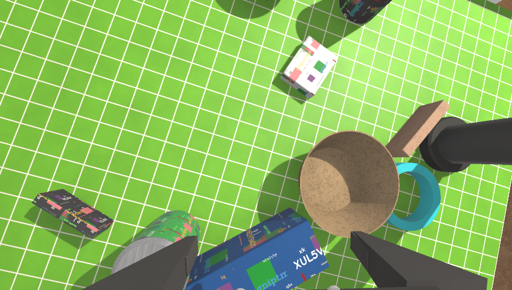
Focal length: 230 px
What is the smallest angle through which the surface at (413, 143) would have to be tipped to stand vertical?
89 deg
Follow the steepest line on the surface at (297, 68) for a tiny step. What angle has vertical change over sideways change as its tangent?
0 deg
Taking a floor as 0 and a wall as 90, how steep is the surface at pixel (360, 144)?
73 deg
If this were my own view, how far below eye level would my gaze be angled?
81 deg
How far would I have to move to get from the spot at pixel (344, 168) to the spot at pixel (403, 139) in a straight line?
96mm
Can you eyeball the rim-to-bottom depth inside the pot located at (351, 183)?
61mm
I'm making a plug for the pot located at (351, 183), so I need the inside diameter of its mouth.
132mm
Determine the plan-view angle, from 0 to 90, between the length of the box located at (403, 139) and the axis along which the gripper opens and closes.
45 deg
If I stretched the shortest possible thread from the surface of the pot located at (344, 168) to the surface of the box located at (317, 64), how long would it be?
69mm
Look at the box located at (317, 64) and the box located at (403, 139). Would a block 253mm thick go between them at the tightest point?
nope
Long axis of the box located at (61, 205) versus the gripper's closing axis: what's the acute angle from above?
35 deg
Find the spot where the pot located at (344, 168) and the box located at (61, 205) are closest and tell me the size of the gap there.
242mm
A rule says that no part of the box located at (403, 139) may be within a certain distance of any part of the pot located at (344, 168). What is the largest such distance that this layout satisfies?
38mm
